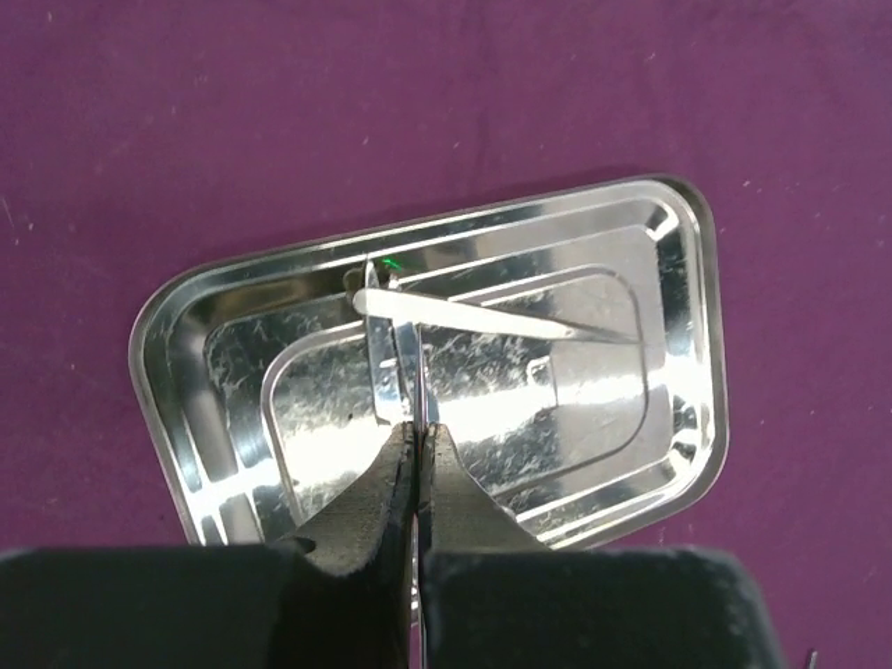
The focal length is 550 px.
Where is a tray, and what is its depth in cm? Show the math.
Location: (593, 439)
Edge pixels: (157, 447), (721, 342)
Size in pixels = √((721 - 157)² + (447 - 342)²) = 574 px
True size ≈ 25.3 cm
Distance = focal length × true size / size in pixels = 550 × 25.3 / 574 = 24.2 cm
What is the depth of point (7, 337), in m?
0.18
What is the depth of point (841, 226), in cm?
28.8
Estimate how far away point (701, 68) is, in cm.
24.4
